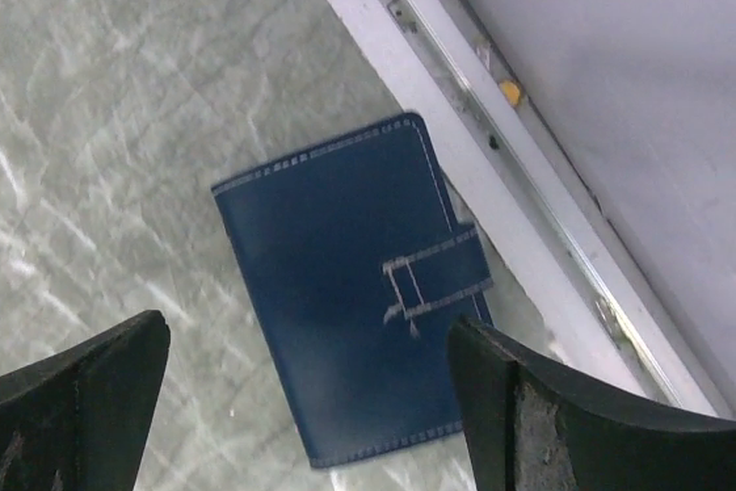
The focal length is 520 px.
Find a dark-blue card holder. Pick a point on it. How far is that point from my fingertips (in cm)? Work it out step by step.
Where the fingertips would meet: at (315, 320), depth ≈ 14.9 cm
Dark-blue card holder: at (361, 265), depth ≈ 16.8 cm
Forward = object depth − fingertip depth = 16.8 − 14.9 = 1.9 cm
Right of the fingertips ≈ 1.5 cm
Down from the fingertips ≈ -1.5 cm
Distance = √(forward² + right² + down²) = √(1.9² + 1.5² + (-1.5)²) = 2.8 cm
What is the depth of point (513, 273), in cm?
19.0
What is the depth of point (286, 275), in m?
0.171
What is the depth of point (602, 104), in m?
0.180
